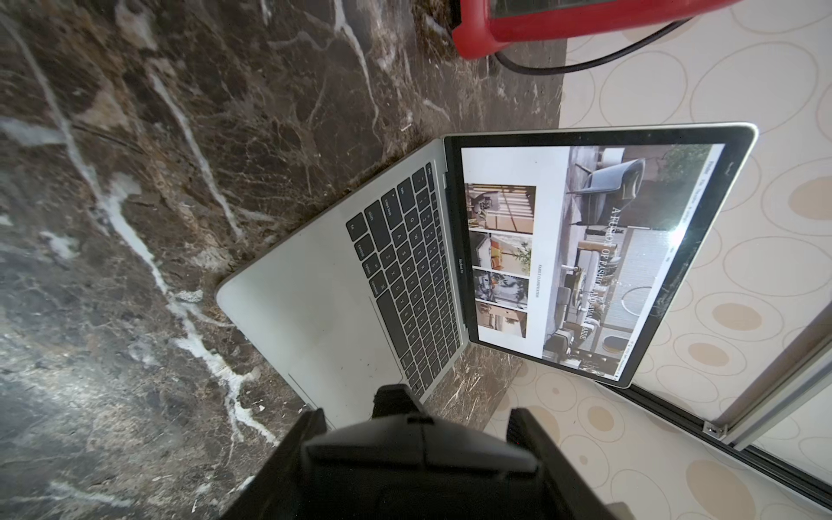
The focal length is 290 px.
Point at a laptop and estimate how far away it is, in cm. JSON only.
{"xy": [521, 242], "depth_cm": 29.7}
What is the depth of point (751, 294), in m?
0.477
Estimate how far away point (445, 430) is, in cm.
7.3
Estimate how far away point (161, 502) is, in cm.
18.9
